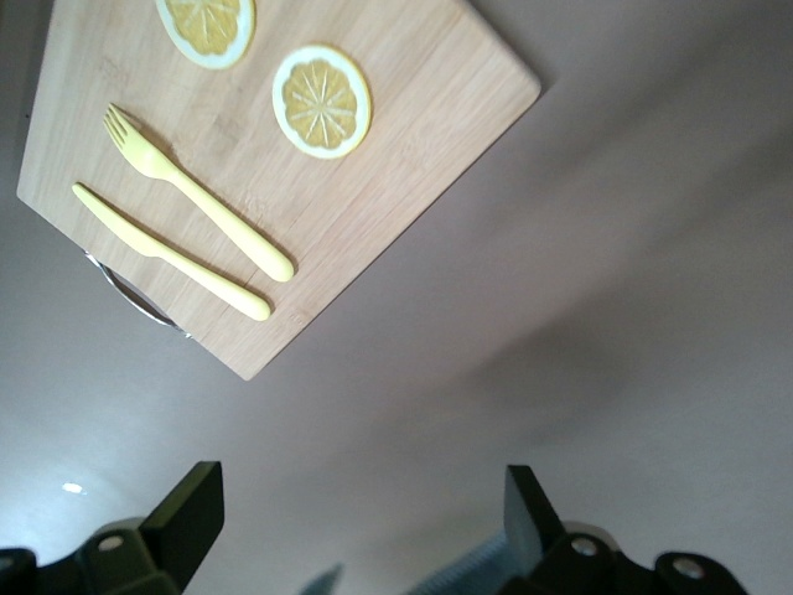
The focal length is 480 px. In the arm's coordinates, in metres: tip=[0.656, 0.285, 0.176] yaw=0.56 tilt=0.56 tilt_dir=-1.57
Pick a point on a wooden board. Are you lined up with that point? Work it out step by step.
Wooden board: pixel (450, 87)
Where the gripper would land: (465, 247)
Error right in the picture ≈ -0.012 m
Error up in the picture ≈ 0.096 m
Picture right, in the arm's axes = (cos(yaw), sin(yaw)) = (cos(0.56), sin(0.56)) = (0.847, 0.531)
Picture up, in the arm's axes = (-sin(yaw), cos(yaw)) = (-0.531, 0.847)
Move = error right × picture right + error up × picture up = -0.012 × (0.847, 0.531) + 0.096 × (-0.531, 0.847) = (-0.061, 0.075) m
Goal = tip + move = (0.656, 0.285) + (-0.061, 0.075) = (0.595, 0.360) m
Distance to move = √((-0.061)² + 0.075²) = 0.097 m
Lined up (within 0.02 m)? 0.097 ≥ 0.02, so no
